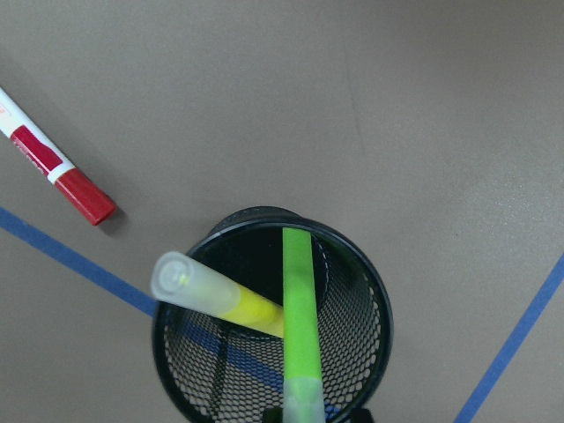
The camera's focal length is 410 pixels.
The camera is 242 millimetres above the table.
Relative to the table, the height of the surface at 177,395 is 93 millimetres.
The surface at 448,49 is 0 millimetres above the table.
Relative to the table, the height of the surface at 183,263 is 108 millimetres.
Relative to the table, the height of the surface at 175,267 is 109 millimetres.
